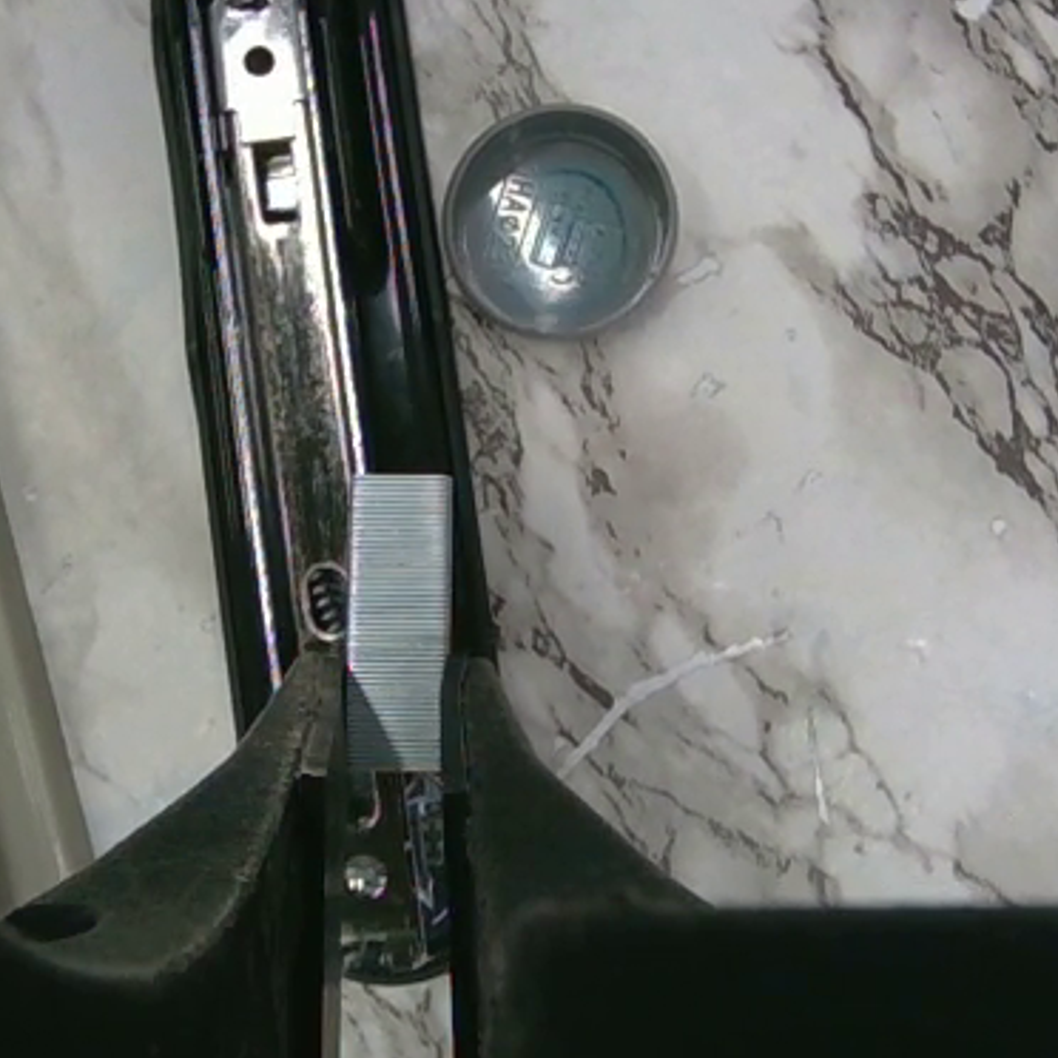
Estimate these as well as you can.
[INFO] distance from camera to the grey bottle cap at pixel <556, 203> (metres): 0.172
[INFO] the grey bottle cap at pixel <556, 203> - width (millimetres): 32
